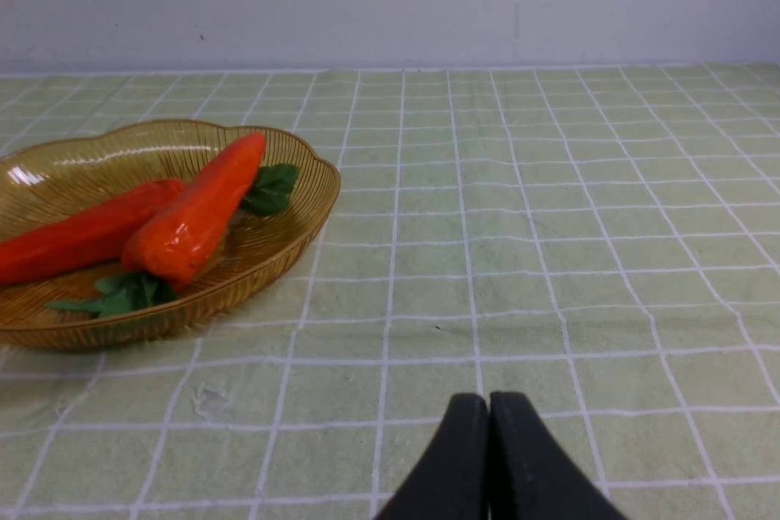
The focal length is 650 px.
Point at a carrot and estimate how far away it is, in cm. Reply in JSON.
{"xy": [82, 240], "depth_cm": 38.8}
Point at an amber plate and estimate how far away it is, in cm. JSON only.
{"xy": [53, 179], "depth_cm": 46.5}
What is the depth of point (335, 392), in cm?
32.6
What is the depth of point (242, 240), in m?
0.443
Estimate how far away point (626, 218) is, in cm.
48.4
